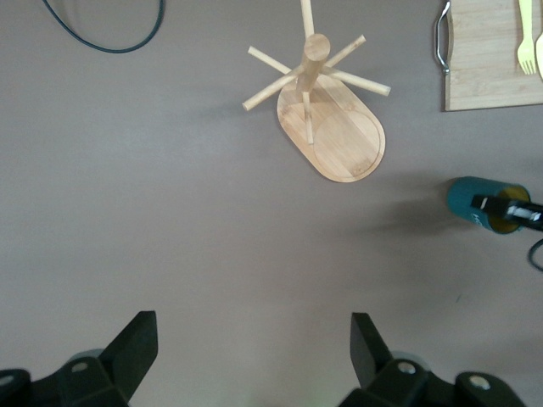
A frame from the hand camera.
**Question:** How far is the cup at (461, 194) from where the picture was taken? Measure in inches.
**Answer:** I'd say 21.3 inches.

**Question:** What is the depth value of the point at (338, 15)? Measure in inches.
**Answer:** 22.1 inches from the camera.

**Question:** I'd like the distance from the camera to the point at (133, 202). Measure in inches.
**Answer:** Maybe 24.8 inches.

